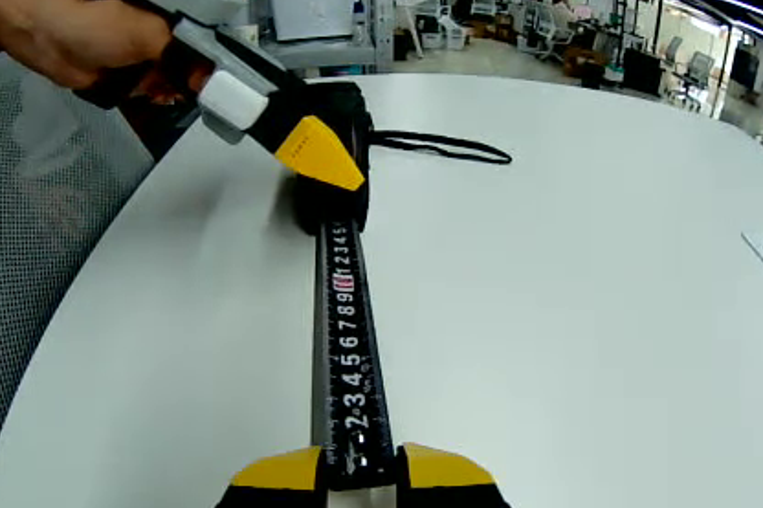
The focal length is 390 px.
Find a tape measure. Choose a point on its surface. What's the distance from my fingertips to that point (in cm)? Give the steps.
Where the fingertips would meet: at (378, 442), depth ≈ 12.5 cm
Tape measure: at (353, 426), depth ≈ 12.4 cm
Forward = object depth - fingertip depth = 12.4 - 12.5 = -0.1 cm
Right of the fingertips ≈ -0.9 cm
Down from the fingertips ≈ -0.7 cm
Straight-line distance = sqrt(forward^2 + right^2 + down^2) = sqrt((-0.1)^2 + (-0.9)^2 + (-0.7)^2) = 1.1 cm
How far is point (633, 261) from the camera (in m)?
0.22
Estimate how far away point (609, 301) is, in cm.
19.4
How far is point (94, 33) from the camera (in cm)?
14.2
